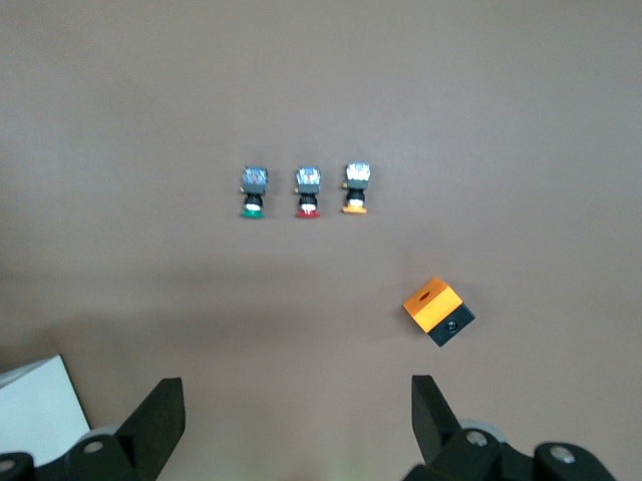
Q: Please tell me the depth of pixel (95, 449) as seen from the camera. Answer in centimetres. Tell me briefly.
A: Approximately 10.2cm.
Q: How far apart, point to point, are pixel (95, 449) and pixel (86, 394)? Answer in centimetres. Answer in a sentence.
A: It's about 70.6cm.
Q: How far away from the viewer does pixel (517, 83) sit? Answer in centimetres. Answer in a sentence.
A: It's 61.7cm away.
